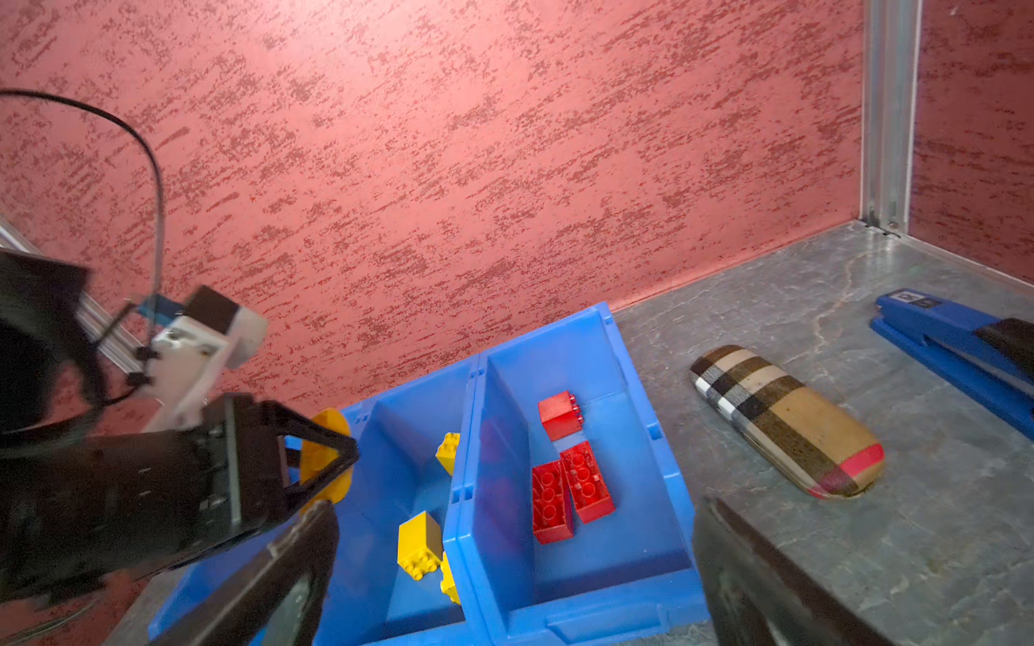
Input: What distance is the tan plaid case from the camera at?
(A) 130.9 cm (B) 27.3 cm (C) 286.7 cm (D) 59.8 cm
Output: (B)
Input: How about the tan plaid case, does it exceed 10 cm across?
(A) No (B) Yes
Output: (A)
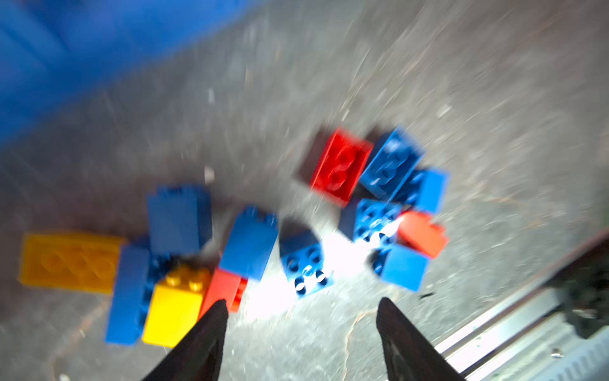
Input: What distance is the yellow lego @ (x=178, y=294) from the camera at?
(A) 7.9 cm (B) 15.1 cm (C) 29.1 cm (D) 55.8 cm
Output: (B)
Input: How about the blue brick @ (x=396, y=155), does it exceed 1.7 cm across?
(A) Yes (B) No
Output: (A)
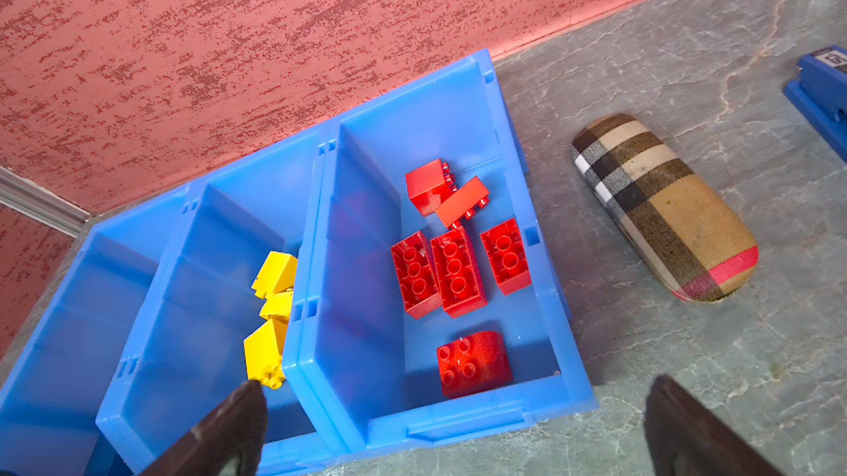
Input: What distance is the tan plaid case from the camera at?
(A) 6.2 cm (B) 12.6 cm (C) 25.3 cm
Output: (C)
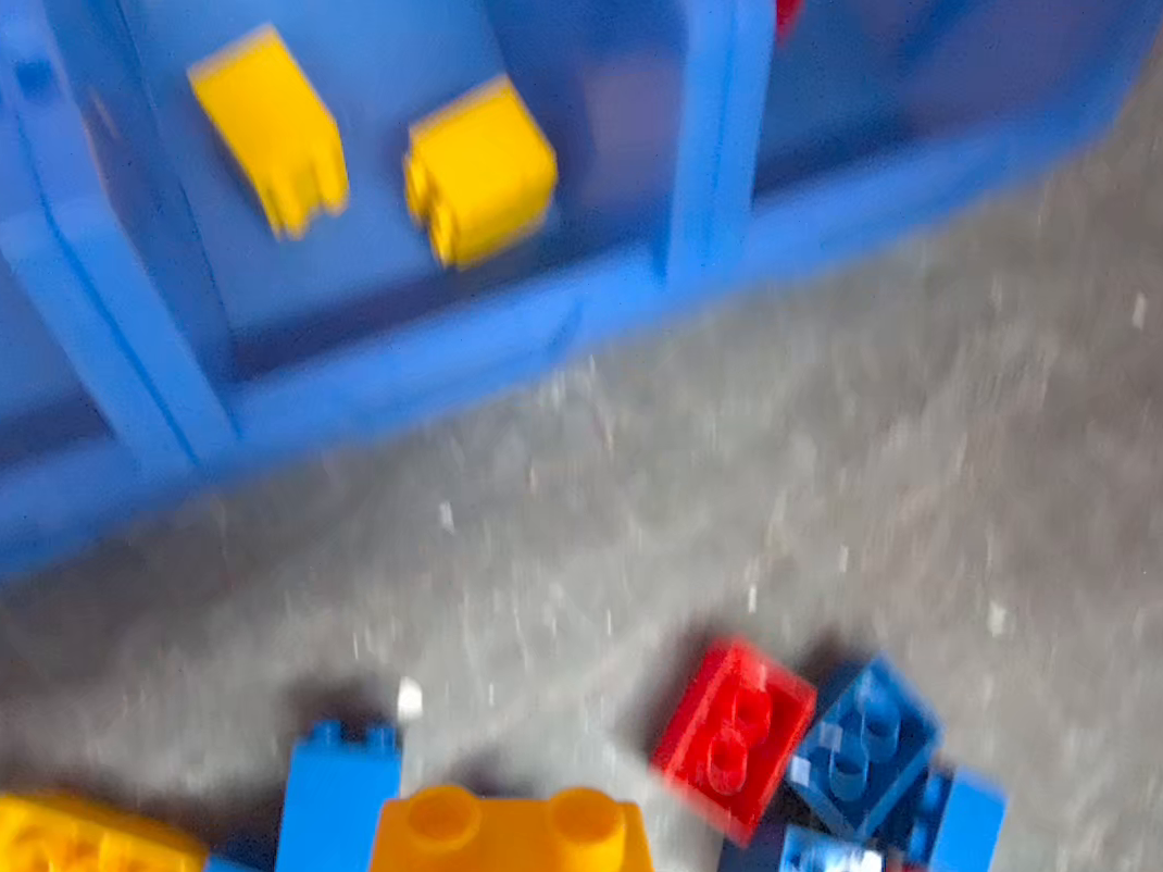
Input: What distance is the yellow brick @ (x=257, y=96) from the camera at?
(A) 23.3 cm (B) 95.3 cm (C) 192.7 cm (D) 47.2 cm
Output: (A)
